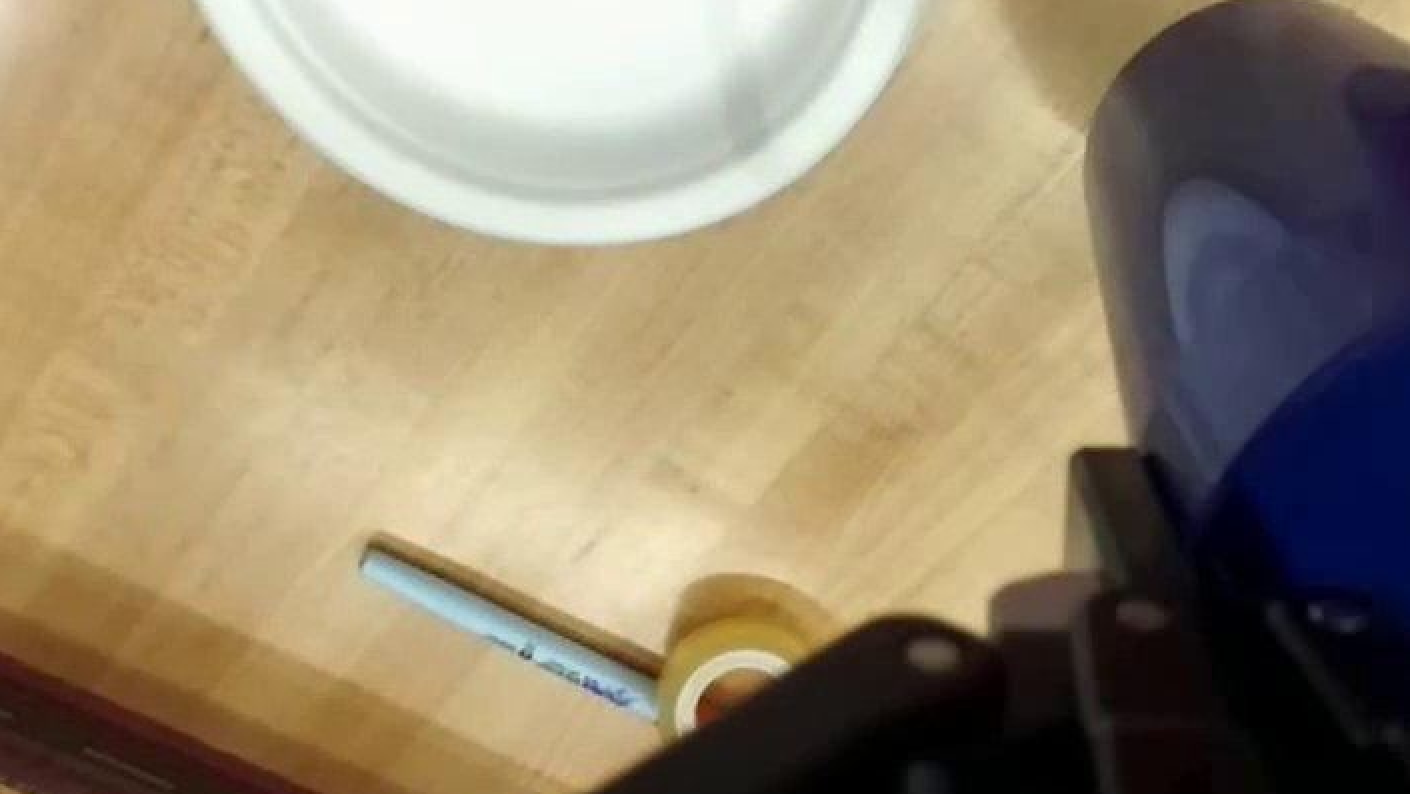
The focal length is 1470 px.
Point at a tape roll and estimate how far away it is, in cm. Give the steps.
Position in the image: (737, 645)
Opposite edges: (658, 700), (779, 625)
Span in the image = √((779 - 658)² + (700 - 625)²) = 142 px
Real span ≈ 3.8 cm
Distance from the camera = focal length × real span / span in the image = 1470 × 3.8 / 142 = 39.3 cm
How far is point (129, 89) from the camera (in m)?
0.324
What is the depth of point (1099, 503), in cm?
15.3
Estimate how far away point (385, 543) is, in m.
0.386
